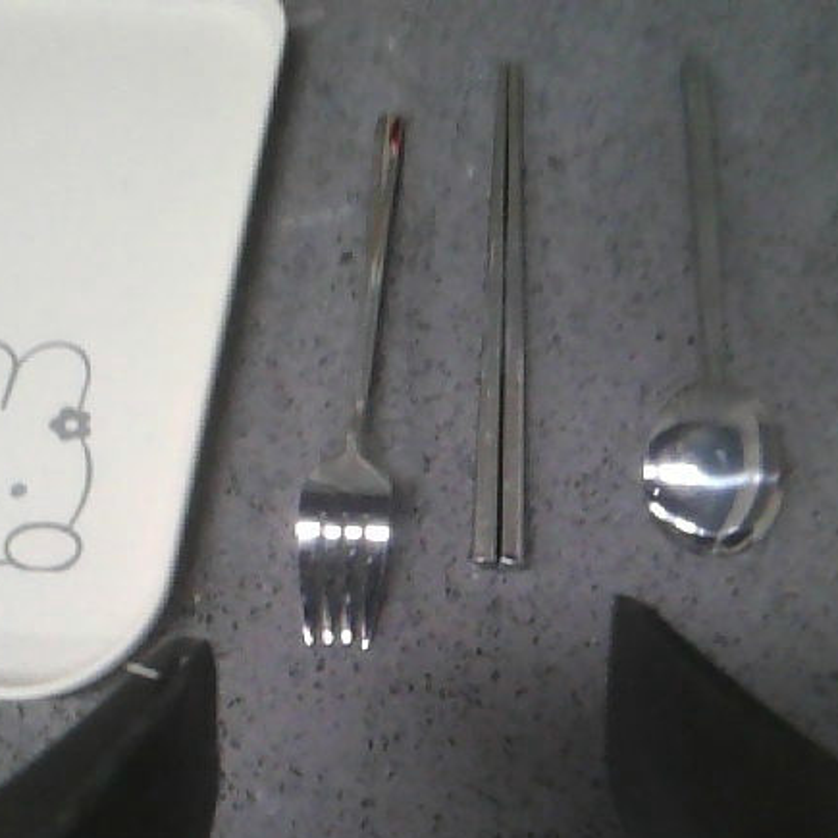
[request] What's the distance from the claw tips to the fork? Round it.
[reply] 14 centimeters
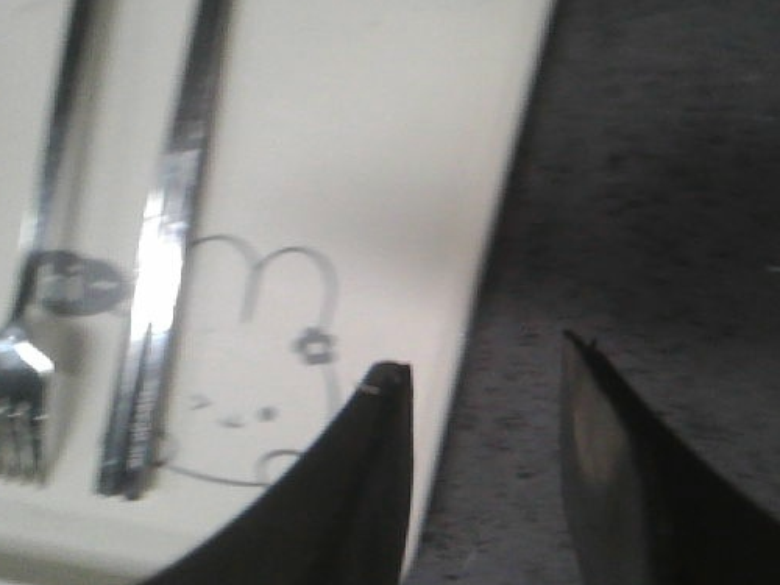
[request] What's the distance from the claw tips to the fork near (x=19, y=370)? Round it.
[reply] 16 centimeters
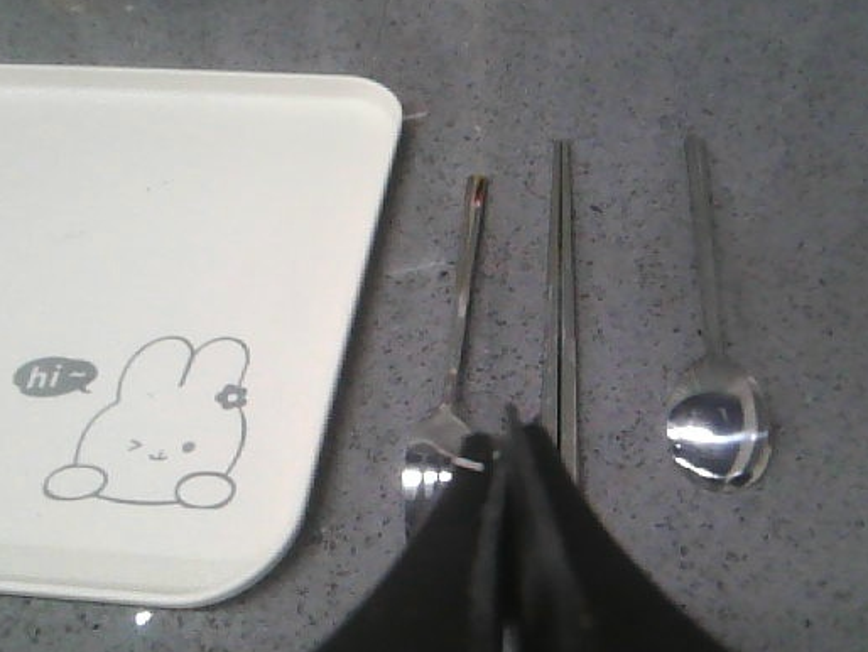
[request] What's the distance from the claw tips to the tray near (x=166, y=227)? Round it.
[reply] 30 centimeters
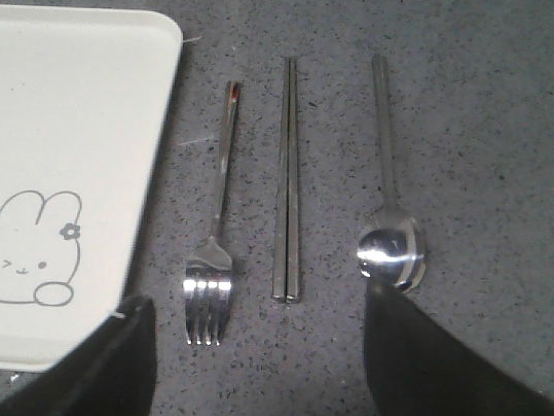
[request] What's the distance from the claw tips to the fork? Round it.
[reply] 15 centimeters
